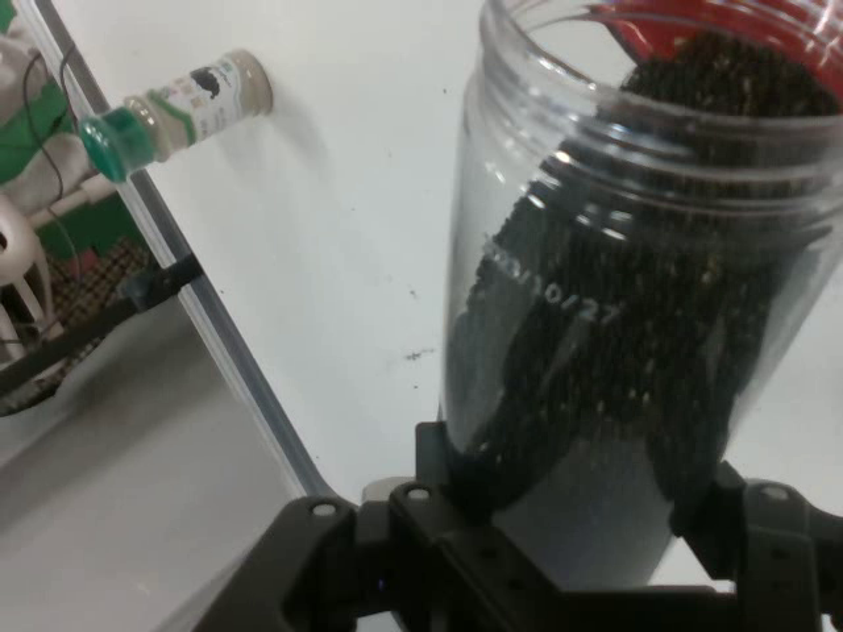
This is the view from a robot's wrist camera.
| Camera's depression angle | 29° |
